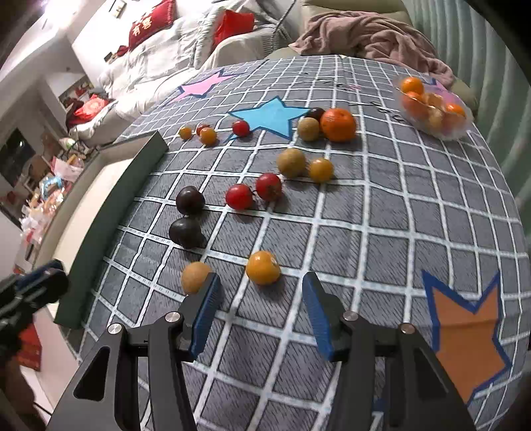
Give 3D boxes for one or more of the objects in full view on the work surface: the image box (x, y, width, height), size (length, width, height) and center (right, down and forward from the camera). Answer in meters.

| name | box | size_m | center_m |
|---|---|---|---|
| yellow cherry tomato | [246, 251, 34, 34] | [0.020, 0.020, 0.019] | [-0.001, 0.036, 0.130] |
| black round fruit | [169, 217, 35, 31] | [0.024, 0.022, 0.020] | [-0.064, 0.015, 0.159] |
| red cherry tomato | [256, 173, 26, 28] | [0.020, 0.015, 0.020] | [0.003, -0.020, 0.166] |
| brown round fruit | [308, 157, 26, 26] | [0.020, 0.016, 0.017] | [0.048, -0.037, 0.169] |
| red cherry tomato | [225, 184, 28, 26] | [0.021, 0.016, 0.017] | [-0.021, -0.013, 0.169] |
| brown round fruit | [276, 148, 30, 30] | [0.024, 0.019, 0.022] | [0.024, -0.044, 0.176] |

